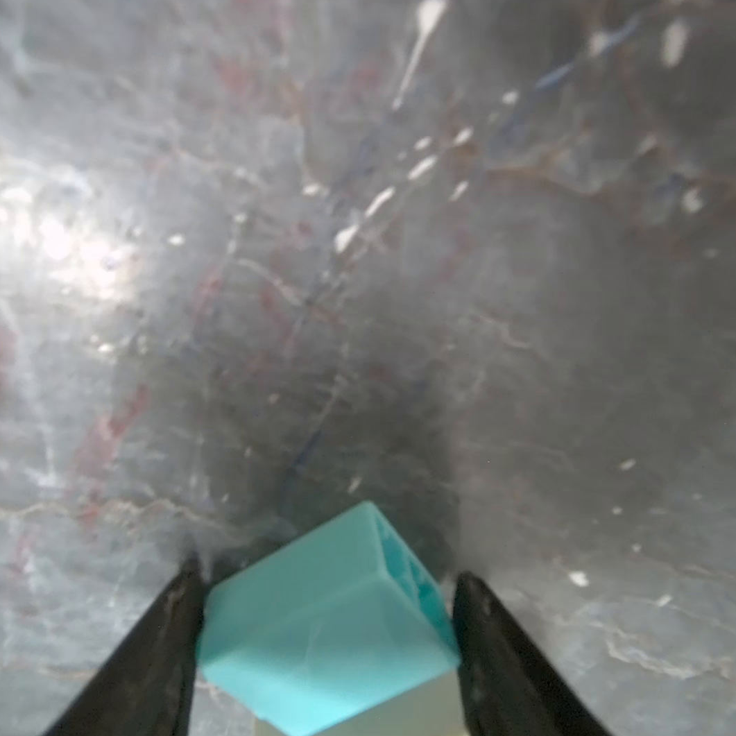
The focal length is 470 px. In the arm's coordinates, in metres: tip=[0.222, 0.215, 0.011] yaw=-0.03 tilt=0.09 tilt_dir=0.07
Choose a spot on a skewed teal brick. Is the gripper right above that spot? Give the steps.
Skewed teal brick: pixel (311, 641)
Where the gripper would land: (336, 596)
Error right in the picture ≈ -0.005 m
Error up in the picture ≈ 0.004 m
Picture right, in the arm's axes = (cos(yaw), sin(yaw)) = (cos(-0.03), sin(-0.03)) = (1.000, -0.030)
Picture up, in the arm's axes = (-sin(yaw), cos(yaw)) = (0.030, 1.000)
Move = error right × picture right + error up × picture up = -0.005 × (1.000, -0.030) + 0.004 × (0.030, 1.000) = (-0.005, 0.004) m
Target = tip + move = (0.222, 0.215) + (-0.005, 0.004) = (0.217, 0.219) m
Length of the move = √((-0.005)² + 0.004²) = 0.006 m
Lined up (within 0.02 m)? 0.006 < 0.02, so yes
